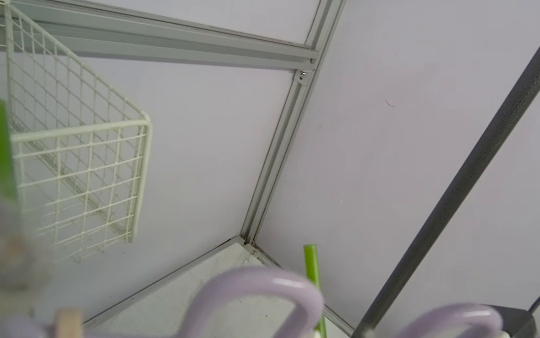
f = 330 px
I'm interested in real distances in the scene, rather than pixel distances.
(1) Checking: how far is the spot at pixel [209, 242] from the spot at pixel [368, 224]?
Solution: approx 12.6 inches
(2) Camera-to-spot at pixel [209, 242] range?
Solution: About 27.1 inches.
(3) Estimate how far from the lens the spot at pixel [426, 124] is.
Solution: Somewhere near 20.4 inches.
